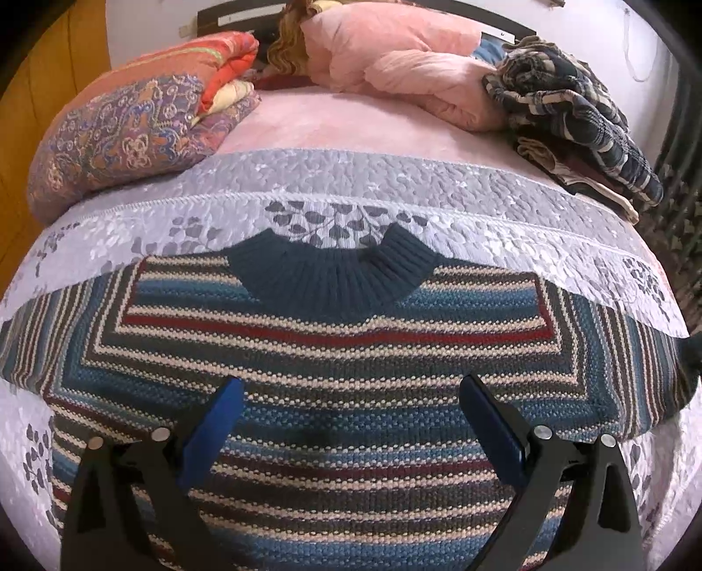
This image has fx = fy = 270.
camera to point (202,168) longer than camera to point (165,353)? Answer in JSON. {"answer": true}
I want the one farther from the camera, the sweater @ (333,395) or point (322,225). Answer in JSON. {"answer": "point (322,225)"}
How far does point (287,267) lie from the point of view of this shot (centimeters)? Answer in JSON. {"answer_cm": 23.0}
